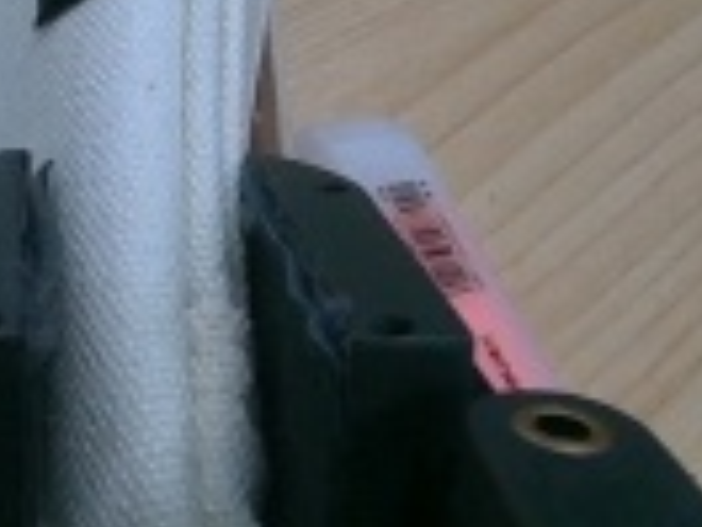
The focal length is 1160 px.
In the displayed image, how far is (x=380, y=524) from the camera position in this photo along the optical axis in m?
0.085

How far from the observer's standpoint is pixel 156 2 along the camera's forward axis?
12.5 centimetres

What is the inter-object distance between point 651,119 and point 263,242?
0.615 ft

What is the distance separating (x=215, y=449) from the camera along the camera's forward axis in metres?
0.096

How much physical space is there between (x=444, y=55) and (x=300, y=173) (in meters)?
0.152

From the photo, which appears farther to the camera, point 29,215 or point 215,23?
point 215,23

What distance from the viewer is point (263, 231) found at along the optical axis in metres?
0.102

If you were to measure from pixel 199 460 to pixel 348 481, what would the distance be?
0.016 m

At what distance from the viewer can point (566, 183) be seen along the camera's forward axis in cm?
25.1

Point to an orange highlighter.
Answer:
[438,258]

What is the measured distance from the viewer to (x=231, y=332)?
0.102 metres

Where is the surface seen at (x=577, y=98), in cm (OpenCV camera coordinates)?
(4.6, -3.5, 26.7)

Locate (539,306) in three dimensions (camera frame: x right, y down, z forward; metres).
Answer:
(0.033, 0.008, 0.230)

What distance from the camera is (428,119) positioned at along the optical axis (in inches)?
9.60

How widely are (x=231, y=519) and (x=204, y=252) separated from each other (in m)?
0.025

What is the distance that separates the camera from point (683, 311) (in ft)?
0.804
